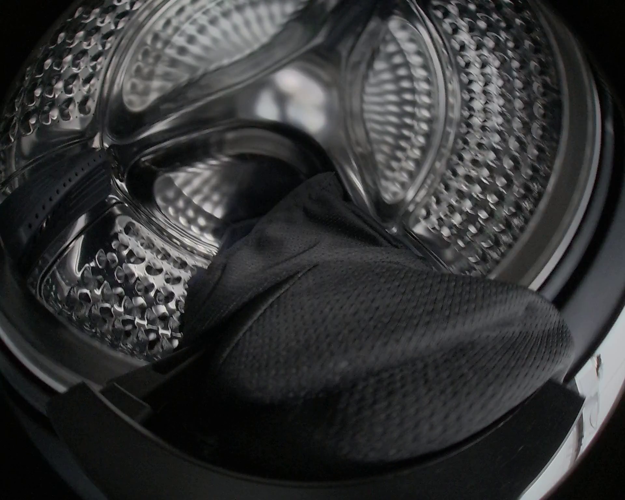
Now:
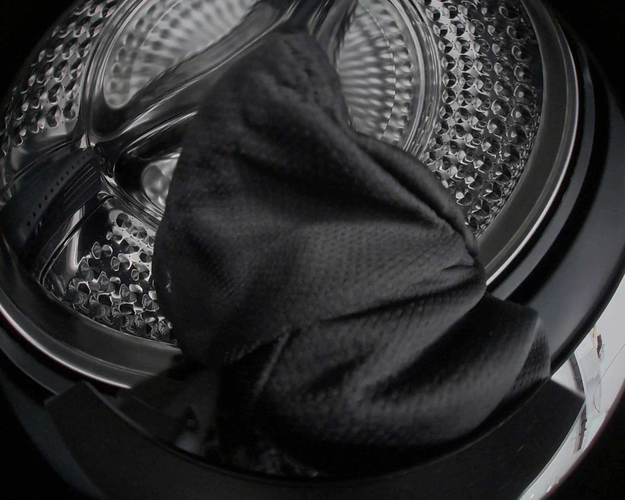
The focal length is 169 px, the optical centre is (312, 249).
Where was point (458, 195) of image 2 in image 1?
[471, 230]
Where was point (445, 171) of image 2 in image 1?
[458, 204]
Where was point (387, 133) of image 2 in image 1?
[403, 162]
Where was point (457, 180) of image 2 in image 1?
[470, 215]
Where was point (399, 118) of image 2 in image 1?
[415, 147]
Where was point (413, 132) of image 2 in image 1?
[429, 164]
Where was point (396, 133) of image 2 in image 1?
[412, 162]
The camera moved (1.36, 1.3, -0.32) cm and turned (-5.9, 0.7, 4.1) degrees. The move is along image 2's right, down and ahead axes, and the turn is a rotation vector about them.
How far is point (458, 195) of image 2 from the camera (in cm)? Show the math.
In image 1: (471, 230)
Lens distortion: too large to triangulate
Estimated depth: about 18.9 cm
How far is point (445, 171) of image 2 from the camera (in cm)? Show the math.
In image 1: (458, 204)
Lens distortion: too large to triangulate
Estimated depth: about 20.0 cm
